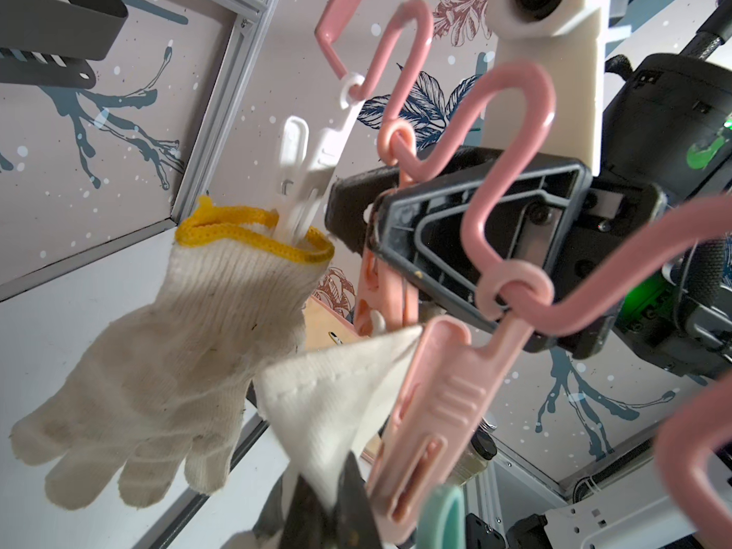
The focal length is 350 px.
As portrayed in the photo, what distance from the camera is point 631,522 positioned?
0.43 m

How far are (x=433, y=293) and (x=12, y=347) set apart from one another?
506 mm

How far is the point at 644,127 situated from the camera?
0.19 meters

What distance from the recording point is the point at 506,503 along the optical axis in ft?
2.28

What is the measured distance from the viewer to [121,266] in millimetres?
538

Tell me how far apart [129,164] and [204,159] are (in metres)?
0.14

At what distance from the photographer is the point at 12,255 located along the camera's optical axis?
1.401 ft

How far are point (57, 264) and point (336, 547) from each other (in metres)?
0.63

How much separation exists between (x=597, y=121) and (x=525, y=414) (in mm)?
760

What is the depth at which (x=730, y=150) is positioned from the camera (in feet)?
0.59

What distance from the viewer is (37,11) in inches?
6.69

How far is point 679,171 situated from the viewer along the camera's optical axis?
0.18 meters

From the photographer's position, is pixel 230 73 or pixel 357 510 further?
pixel 230 73

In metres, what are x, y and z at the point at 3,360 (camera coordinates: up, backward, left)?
(-0.091, -0.350, 0.410)

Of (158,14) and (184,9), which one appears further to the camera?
(184,9)

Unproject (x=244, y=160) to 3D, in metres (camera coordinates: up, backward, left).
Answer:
(0.219, -0.690, 0.251)

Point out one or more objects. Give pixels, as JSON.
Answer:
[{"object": "knitted glove", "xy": [169, 363]}, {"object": "white peg", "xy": [312, 168]}]
